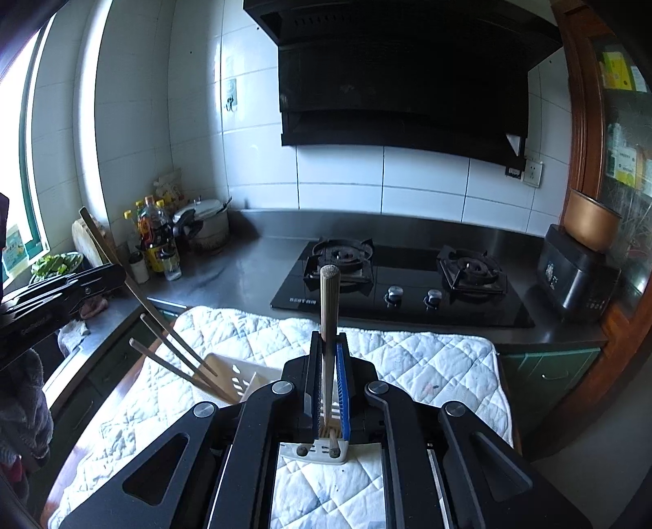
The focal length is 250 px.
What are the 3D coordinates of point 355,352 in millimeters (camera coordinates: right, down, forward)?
(59, 148, 474)

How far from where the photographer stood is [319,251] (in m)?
0.791

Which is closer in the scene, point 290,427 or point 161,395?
point 290,427

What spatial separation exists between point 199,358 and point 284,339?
0.822 feet

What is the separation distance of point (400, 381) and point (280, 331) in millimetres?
272

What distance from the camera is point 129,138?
26.85 inches

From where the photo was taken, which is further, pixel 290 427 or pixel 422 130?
pixel 422 130

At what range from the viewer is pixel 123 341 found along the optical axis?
56.9 centimetres

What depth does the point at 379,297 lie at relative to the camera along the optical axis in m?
0.667

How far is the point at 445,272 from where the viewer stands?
747mm

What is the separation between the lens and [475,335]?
519 millimetres

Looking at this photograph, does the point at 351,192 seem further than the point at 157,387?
Yes

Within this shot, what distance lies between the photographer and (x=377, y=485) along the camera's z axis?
0.250 metres

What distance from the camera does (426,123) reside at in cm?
66.6

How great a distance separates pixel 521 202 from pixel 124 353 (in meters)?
1.533

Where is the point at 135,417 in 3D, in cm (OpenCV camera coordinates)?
(-35.4, 26.1, 31.1)

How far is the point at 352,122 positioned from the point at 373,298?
1.898ft

